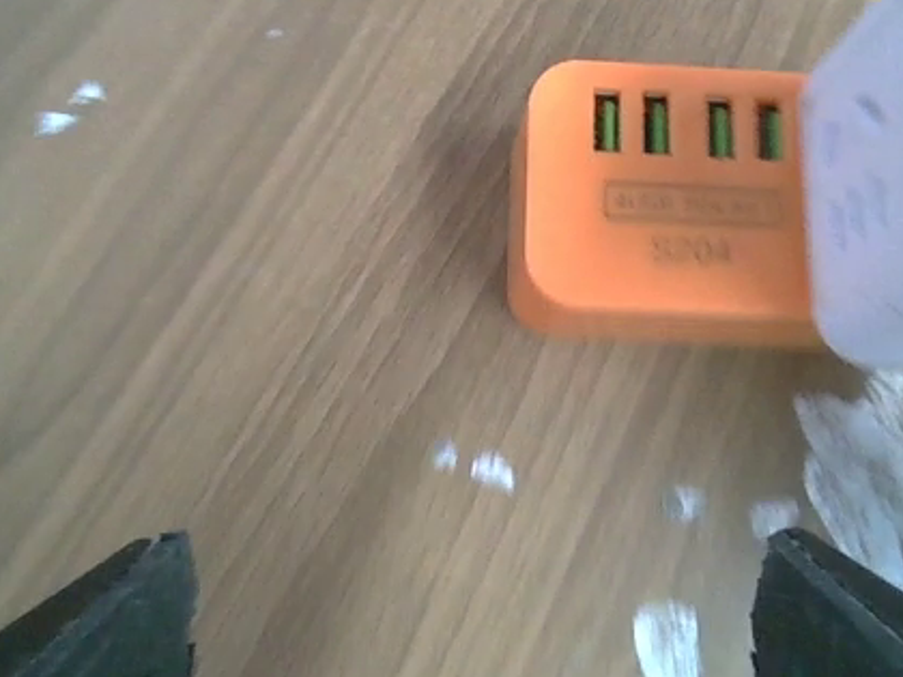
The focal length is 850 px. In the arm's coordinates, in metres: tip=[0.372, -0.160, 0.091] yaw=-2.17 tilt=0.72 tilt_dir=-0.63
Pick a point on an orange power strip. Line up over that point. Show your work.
Orange power strip: at (656, 185)
Going straight down, the gripper lands at: (460, 561)
Error right in the picture ≈ 0.035 m
Error up in the picture ≈ 0.068 m
Picture right, in the arm's axes = (cos(yaw), sin(yaw)) = (cos(-2.17), sin(-2.17)) = (-0.564, -0.826)
Picture up, in the arm's axes = (-sin(yaw), cos(yaw)) = (0.826, -0.564)
Move = error right * picture right + error up * picture up = 0.035 * (-0.564, -0.826) + 0.068 * (0.826, -0.564) = (0.036, -0.067) m
Target = tip + move = (0.372, -0.160) + (0.036, -0.067) = (0.408, -0.227) m
Length of the move = sqrt(0.036^2 + (-0.067)^2) = 0.076 m
Lined up before moving (within 0.02 m)? 0.076 >= 0.02, so no
